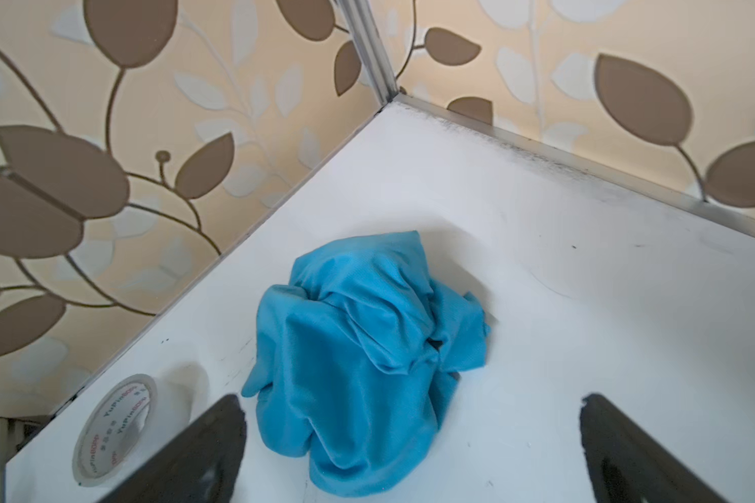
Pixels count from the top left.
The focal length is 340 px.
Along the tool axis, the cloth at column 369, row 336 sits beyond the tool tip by sixteen centimetres.
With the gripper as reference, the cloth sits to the left.
